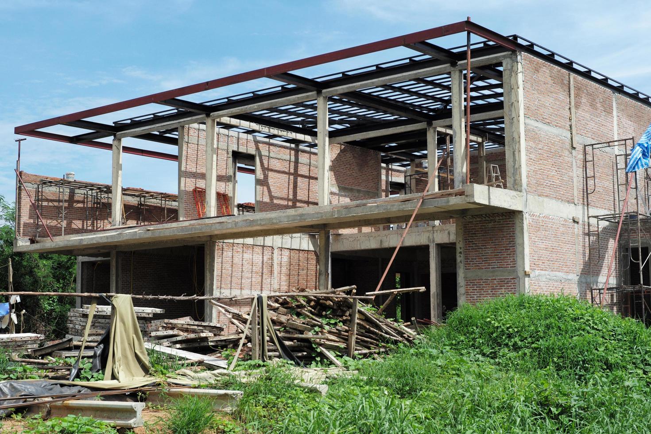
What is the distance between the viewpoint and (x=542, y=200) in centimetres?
1830

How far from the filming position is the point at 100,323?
17.7 metres

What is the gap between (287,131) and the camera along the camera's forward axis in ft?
85.2

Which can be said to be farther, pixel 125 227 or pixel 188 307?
pixel 188 307

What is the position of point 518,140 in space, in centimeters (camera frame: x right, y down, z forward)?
(479, -189, 1759)

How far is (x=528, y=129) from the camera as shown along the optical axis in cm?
1803

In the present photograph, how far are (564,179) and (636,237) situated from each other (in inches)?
183

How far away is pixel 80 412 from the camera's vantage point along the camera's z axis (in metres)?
9.21

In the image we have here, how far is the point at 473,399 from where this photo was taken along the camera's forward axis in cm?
1049

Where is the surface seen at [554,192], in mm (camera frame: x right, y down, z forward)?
(6098, -654, 18875)

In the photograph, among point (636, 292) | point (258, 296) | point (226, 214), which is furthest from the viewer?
point (226, 214)

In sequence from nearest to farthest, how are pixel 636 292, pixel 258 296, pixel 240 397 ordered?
pixel 240 397 → pixel 258 296 → pixel 636 292

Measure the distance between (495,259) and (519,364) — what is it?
5.05m

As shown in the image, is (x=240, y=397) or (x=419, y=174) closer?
(x=240, y=397)

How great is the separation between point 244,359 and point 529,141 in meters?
9.42

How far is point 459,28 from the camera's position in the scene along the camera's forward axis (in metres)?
16.0

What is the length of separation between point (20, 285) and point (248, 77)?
710 inches

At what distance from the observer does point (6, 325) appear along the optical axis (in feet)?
71.1

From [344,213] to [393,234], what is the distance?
19.9 feet

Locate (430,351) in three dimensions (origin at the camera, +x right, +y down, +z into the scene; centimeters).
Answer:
(201, 258, 1355)

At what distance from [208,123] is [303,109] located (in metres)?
3.05

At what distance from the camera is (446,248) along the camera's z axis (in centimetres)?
2678

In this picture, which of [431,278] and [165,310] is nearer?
[431,278]
